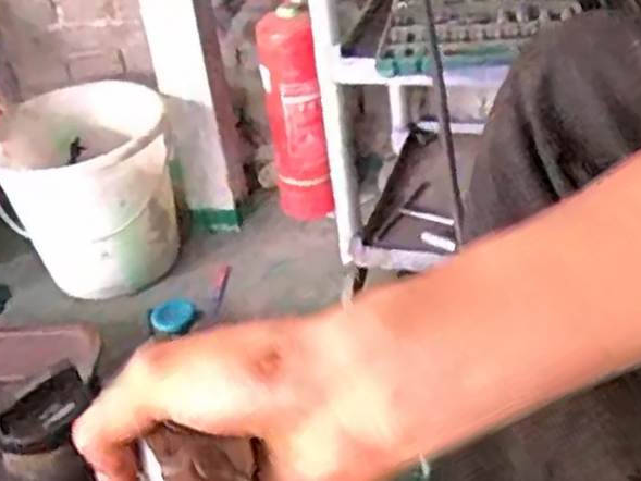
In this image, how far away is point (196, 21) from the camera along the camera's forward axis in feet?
5.911

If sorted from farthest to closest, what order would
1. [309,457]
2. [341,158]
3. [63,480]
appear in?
1. [341,158]
2. [63,480]
3. [309,457]

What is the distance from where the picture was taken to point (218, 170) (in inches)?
72.96

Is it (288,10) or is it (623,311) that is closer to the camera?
(623,311)

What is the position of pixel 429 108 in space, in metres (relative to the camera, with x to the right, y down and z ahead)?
(0.241, -0.293, 1.836)

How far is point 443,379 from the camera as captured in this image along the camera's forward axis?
27.4 centimetres

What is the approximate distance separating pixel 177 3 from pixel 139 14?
0.495 ft

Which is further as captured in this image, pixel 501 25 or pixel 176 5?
pixel 176 5

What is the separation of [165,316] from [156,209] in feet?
2.656

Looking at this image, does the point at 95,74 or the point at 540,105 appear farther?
the point at 95,74

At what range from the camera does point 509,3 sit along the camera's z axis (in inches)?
50.25

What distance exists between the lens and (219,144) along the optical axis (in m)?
1.815

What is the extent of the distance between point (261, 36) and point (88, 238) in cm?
55.8

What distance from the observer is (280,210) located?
6.212 feet

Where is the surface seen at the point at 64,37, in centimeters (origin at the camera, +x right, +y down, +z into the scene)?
(-61.4, -48.7, 197.8)

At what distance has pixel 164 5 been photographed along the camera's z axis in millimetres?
1862

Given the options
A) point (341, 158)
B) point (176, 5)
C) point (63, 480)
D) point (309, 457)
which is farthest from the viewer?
point (176, 5)

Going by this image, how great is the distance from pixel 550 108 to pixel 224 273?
1.288m

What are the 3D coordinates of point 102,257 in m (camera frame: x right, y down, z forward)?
(-0.409, 0.032, 1.550)

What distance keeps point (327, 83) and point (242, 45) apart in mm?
704

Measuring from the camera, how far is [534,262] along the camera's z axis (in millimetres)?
291

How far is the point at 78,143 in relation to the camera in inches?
69.36

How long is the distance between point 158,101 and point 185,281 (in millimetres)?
390
